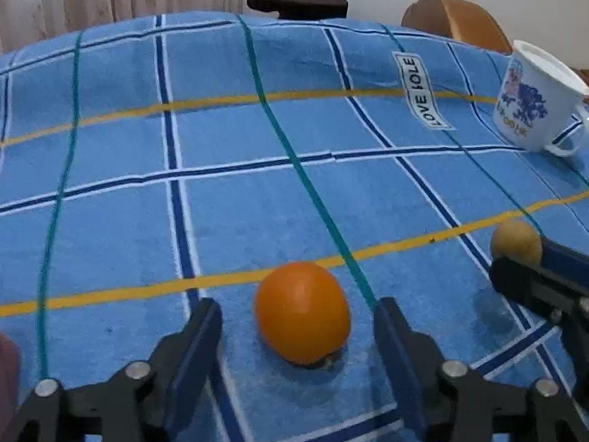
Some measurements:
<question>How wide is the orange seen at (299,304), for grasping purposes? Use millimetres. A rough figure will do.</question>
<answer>35 mm</answer>
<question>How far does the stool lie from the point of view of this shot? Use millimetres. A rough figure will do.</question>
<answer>1576 mm</answer>
